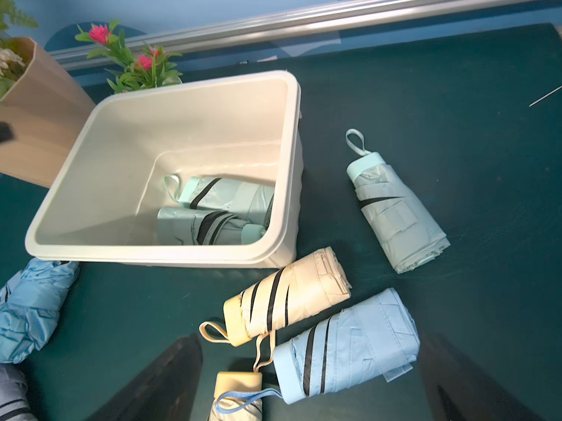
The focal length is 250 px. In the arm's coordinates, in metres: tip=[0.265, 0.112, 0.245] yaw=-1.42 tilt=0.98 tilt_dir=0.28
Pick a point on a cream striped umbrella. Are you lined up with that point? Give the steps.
Cream striped umbrella: at (288, 293)
Spot straight below the gripper: (342, 361)
Error right in the picture ≈ -0.061 m
Error up in the picture ≈ 0.067 m
Picture right, in the arm's axes = (cos(yaw), sin(yaw)) = (cos(-1.42), sin(-1.42)) = (0.150, -0.989)
Picture up, in the arm's axes = (-sin(yaw), cos(yaw)) = (0.989, 0.150)
Move = error right · picture right + error up · picture up = -0.061 · (0.150, -0.989) + 0.067 · (0.989, 0.150) = (0.057, 0.070) m
Goal = tip + move = (0.265, 0.112) + (0.057, 0.070) = (0.322, 0.182) m
Distance to move = √(0.057² + 0.070²) = 0.090 m
Lined up (within 0.02 m)? 0.090 ≥ 0.02, so no
